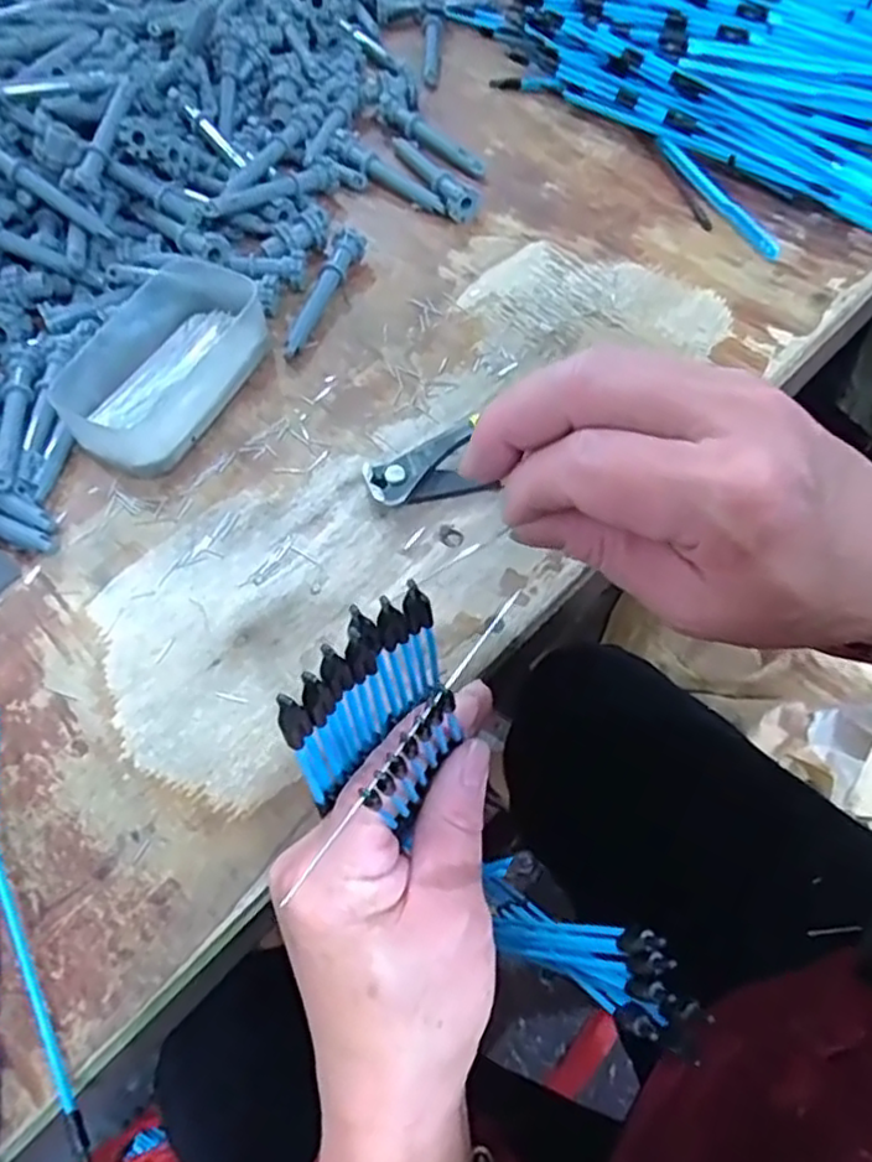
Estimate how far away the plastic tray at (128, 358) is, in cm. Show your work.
Opposite edges: (246, 278), (88, 453)
Actual span: about 12.6 cm
Span in the image = sqrt((246 - 88)^2 + (453 - 278)^2) = 236 px
Focal length: about 790 px
Depth = focal length * actual span / span in the image = 790 * 12.6 / 236 = 42.2 cm
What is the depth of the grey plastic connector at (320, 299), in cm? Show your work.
Opposite edges: (355, 230), (291, 358)
Actual span: about 8.2 cm
Span in the image = sqrt((355 - 291)^2 + (358 - 230)^2) = 143 px
Depth = focal length * actual span / span in the image = 790 * 8.2 / 143 = 45.3 cm
